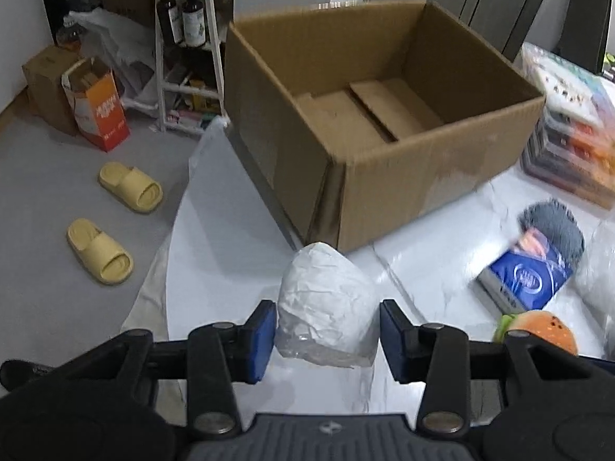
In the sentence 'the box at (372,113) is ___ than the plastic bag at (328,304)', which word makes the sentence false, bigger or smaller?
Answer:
smaller
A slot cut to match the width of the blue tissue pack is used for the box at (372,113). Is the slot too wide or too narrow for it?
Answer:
too narrow
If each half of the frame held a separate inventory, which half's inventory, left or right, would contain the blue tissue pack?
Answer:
right
